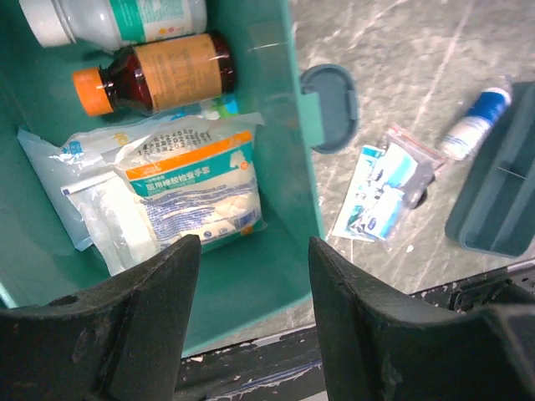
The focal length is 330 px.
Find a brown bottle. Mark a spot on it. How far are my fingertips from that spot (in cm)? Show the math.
Where the fingertips would meet: at (269, 244), depth ≈ 14.9 cm
Brown bottle: at (175, 73), depth ≈ 20.7 cm
Forward = object depth - fingertip depth = 20.7 - 14.9 = 5.8 cm
Right of the fingertips ≈ -5.9 cm
Down from the fingertips ≈ -10.1 cm
Total distance = sqrt(forward^2 + right^2 + down^2) = sqrt(5.8^2 + (-5.9)^2 + (-10.1)^2) = 13.1 cm
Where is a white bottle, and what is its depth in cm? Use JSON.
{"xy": [110, 24], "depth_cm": 18.8}
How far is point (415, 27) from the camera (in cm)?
31.3
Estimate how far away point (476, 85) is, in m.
0.366
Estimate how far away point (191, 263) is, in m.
0.135
